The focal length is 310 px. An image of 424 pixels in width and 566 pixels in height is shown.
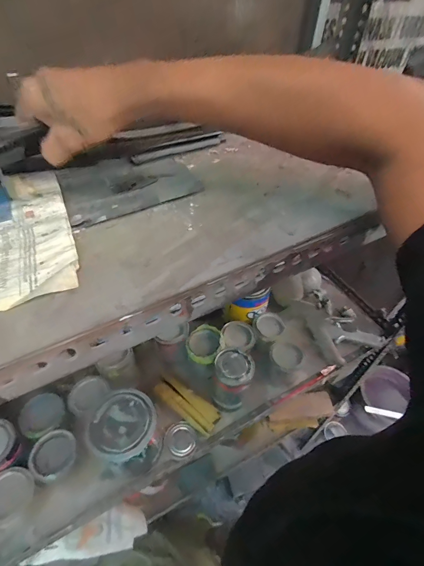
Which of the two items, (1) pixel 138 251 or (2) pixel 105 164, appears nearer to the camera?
(1) pixel 138 251

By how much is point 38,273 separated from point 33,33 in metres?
0.512

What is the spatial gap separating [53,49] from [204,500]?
1.442 meters

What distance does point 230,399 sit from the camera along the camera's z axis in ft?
1.990

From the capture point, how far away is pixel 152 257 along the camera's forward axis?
28.4cm

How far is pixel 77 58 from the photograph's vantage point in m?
0.558

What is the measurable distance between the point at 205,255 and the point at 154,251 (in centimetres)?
4.9

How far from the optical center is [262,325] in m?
0.670

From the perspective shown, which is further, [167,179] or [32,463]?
[32,463]

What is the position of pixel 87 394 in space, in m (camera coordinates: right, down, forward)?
(-0.229, 0.204, 0.569)

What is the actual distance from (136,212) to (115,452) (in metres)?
0.346

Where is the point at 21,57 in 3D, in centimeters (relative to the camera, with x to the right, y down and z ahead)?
(-33.2, -39.2, 54.1)

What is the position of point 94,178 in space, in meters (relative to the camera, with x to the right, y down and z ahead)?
(-0.146, -0.131, 0.388)

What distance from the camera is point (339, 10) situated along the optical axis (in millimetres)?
565

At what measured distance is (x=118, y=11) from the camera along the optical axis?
1.696 ft

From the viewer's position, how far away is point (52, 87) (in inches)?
10.86

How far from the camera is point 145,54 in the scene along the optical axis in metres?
0.549

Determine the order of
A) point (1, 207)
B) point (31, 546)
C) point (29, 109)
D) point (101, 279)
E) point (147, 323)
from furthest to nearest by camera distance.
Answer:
point (31, 546) → point (1, 207) → point (29, 109) → point (101, 279) → point (147, 323)

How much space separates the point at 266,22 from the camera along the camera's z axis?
585mm

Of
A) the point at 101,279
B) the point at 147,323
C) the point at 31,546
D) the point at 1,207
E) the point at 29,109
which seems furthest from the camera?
the point at 31,546

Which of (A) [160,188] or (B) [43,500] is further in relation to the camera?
(B) [43,500]

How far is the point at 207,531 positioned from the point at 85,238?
1.243 metres

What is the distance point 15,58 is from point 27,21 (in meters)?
0.061
